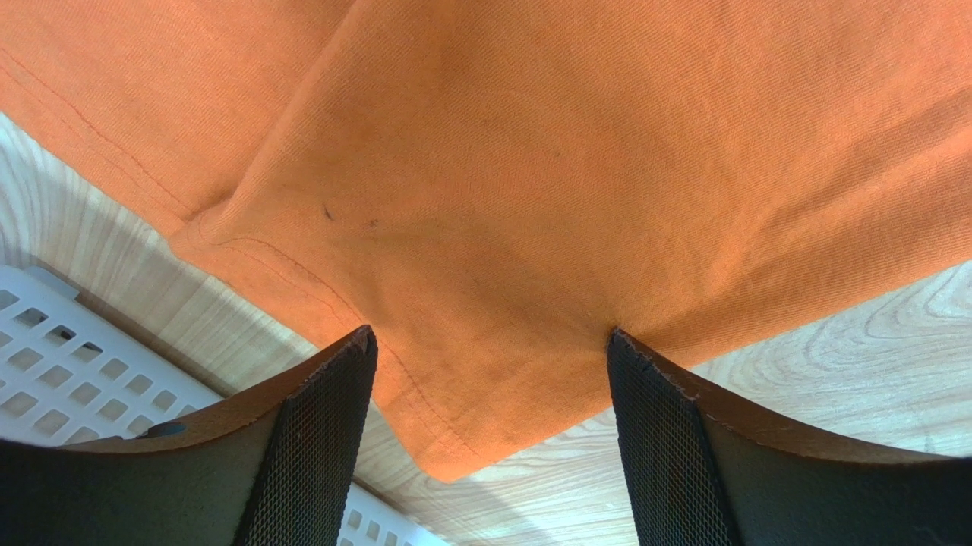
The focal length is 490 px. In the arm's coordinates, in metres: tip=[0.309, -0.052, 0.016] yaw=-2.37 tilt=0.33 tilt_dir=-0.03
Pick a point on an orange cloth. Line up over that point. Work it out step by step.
Orange cloth: at (494, 177)
Going straight down, the gripper lands at: (495, 327)
Offset right in the picture ≈ 0.000 m
Offset up in the picture ≈ 0.050 m
Picture right, in the arm's axes = (cos(yaw), sin(yaw)) = (cos(-2.37), sin(-2.37)) = (-0.717, -0.697)
Picture up, in the arm's axes = (-sin(yaw), cos(yaw)) = (0.697, -0.717)
Move = offset right × picture right + offset up × picture up = 0.000 × (-0.717, -0.697) + 0.050 × (0.697, -0.717) = (0.035, -0.036) m
New position = tip + move = (0.309, -0.052) + (0.035, -0.036) = (0.344, -0.088) m
Distance to move = √(0.035² + (-0.036)²) = 0.050 m
Already lined up (within 0.02 m)? 0.050 ≥ 0.02, so no
